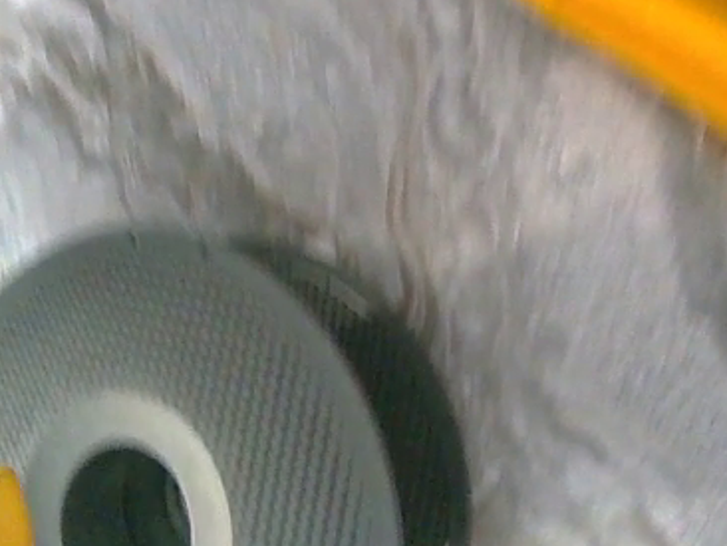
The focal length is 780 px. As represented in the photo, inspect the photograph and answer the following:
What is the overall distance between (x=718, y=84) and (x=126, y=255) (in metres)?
0.195

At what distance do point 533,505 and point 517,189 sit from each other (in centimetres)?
11.1

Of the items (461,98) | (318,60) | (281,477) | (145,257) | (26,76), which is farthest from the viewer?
(26,76)

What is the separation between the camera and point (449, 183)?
11.40 inches

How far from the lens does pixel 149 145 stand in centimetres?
35.1

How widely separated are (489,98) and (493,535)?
15.7 centimetres

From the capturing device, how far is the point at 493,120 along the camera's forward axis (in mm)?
283

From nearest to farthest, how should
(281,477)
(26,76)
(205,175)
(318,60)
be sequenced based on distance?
1. (281,477)
2. (318,60)
3. (205,175)
4. (26,76)

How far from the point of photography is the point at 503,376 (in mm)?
279

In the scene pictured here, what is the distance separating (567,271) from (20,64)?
290 mm

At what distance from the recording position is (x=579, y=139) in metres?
0.269

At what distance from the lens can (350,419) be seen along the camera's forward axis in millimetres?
228

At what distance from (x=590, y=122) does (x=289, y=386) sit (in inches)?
5.42

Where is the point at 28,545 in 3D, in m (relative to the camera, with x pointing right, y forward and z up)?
(-0.041, 0.099, -0.033)

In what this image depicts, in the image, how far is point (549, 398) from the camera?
0.892 ft

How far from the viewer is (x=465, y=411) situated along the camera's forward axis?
0.285 meters

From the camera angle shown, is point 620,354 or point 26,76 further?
point 26,76

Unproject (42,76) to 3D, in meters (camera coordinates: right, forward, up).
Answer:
(-0.158, 0.381, 0.097)

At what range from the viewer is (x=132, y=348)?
262mm

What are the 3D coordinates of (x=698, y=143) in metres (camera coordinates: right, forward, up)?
(0.112, 0.252, 0.043)

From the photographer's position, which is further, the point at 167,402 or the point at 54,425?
the point at 54,425

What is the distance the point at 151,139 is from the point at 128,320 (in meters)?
0.117

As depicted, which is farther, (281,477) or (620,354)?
(620,354)
